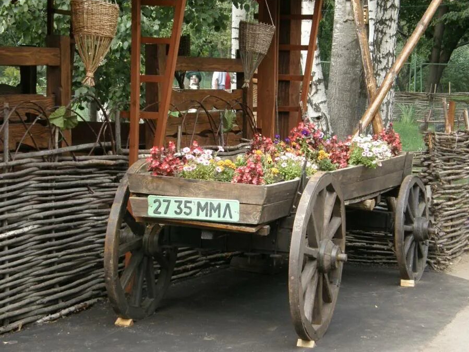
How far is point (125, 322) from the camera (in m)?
5.621
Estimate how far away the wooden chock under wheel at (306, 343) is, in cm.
523.4
